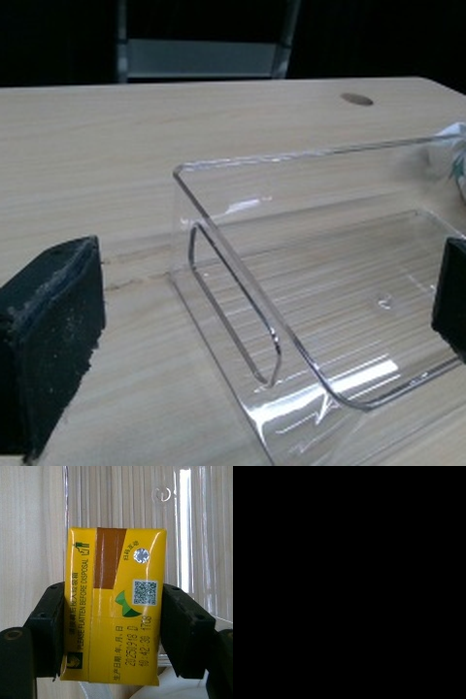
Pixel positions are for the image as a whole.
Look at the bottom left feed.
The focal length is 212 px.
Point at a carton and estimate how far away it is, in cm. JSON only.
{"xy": [114, 605], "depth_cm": 6.9}
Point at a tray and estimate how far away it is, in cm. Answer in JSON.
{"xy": [215, 539], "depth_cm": 19.3}
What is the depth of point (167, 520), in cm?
19.5
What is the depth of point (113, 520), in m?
0.197
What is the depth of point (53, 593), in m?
0.082
